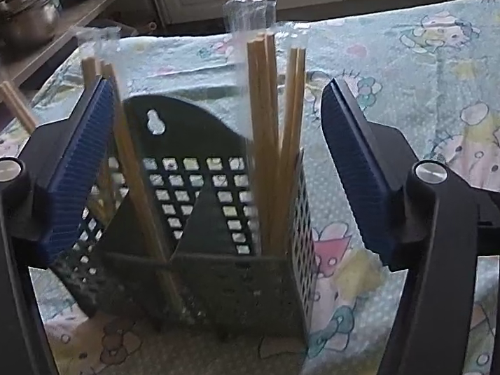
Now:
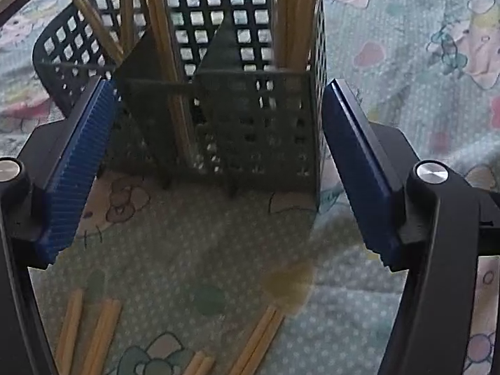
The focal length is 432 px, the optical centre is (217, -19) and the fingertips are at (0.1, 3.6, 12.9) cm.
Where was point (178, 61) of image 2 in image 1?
[160, 220]
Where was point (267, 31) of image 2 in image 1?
[247, 193]
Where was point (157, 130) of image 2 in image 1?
[143, 291]
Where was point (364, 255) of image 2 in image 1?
out of view
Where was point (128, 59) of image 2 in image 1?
[110, 225]
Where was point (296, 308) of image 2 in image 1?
out of view
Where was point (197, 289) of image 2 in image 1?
out of view
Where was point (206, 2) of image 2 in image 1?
[183, 167]
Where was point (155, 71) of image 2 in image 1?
[136, 236]
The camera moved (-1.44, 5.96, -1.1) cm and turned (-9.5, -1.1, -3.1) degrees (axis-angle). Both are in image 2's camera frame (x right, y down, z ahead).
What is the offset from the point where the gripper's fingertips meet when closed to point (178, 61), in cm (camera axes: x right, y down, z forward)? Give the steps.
Match in image 1: (160, 220)
Lens distortion: too large to triangulate
Estimated depth ~ 28.3 cm
Right of the camera = (x - centre x) * depth / focal length = (178 - 217) * 28.3 / 432 = -2.6 cm
Down from the camera = (y - centre y) * depth / focal length = (61 - (-19)) * 28.3 / 432 = 5.2 cm
Offset = (right, down, depth) - fingertips = (-2.6, 5.2, 28.3) - (0.1, 3.6, 12.9) = (-2.7, 1.6, 15.4) cm
Between the fingers? no
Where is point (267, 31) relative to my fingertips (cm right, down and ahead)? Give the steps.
Match in image 1: (247, 193)
Lens distortion: too large to triangulate
Estimated depth ~ 28.2 cm
Right of the camera = (x - centre x) * depth / focal length = (267 - 217) * 28.2 / 432 = 3.3 cm
Down from the camera = (y - centre y) * depth / focal length = (31 - (-19)) * 28.2 / 432 = 3.3 cm
Offset = (right, down, depth) - fingertips = (3.3, 3.3, 28.2) - (0.1, 3.6, 12.9) = (3.2, -0.3, 15.3) cm
Between the fingers? no
